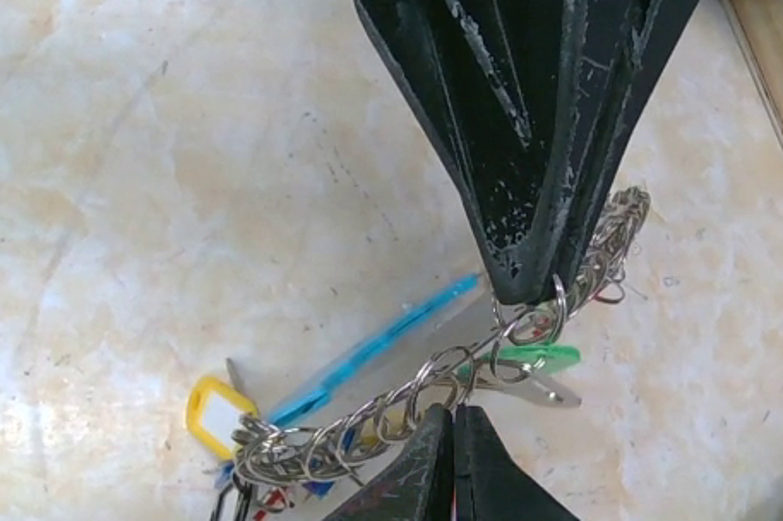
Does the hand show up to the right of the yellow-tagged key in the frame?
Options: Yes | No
Yes

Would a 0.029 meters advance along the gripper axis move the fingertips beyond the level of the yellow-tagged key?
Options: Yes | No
No

